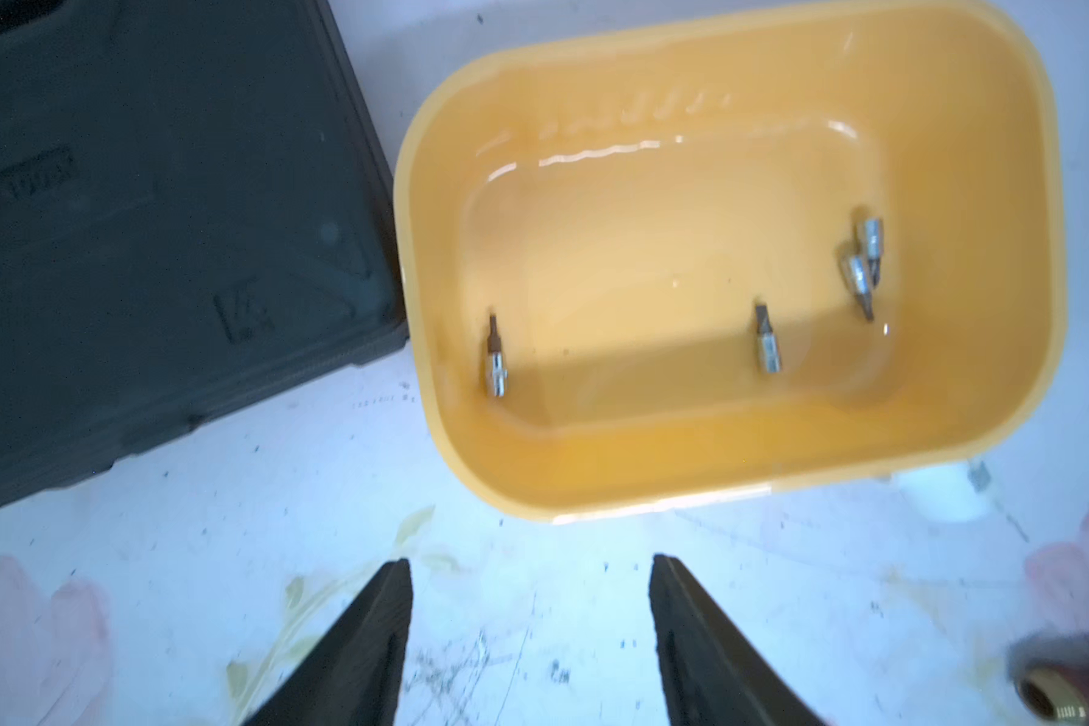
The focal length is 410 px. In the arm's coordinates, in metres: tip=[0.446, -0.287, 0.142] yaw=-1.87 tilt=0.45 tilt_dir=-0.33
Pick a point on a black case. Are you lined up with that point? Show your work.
Black case: at (179, 271)
Where the gripper would land: (529, 476)
Offset right in the picture ≈ -0.126 m
Offset up in the picture ≈ 0.078 m
Picture right, in the arm's axes = (cos(yaw), sin(yaw)) = (cos(-1.87), sin(-1.87)) = (-0.295, -0.956)
Picture up, in the arm's axes = (-sin(yaw), cos(yaw)) = (0.956, -0.295)
Move = offset right × picture right + offset up × picture up = -0.126 × (-0.295, -0.956) + 0.078 × (0.956, -0.295) = (0.112, 0.097) m
New position = tip + move = (0.446, -0.287) + (0.112, 0.097) = (0.558, -0.190) m
Length of the move = √(0.112² + 0.097²) = 0.148 m
Lined up (within 0.02 m)? 0.148 ≥ 0.02, so no
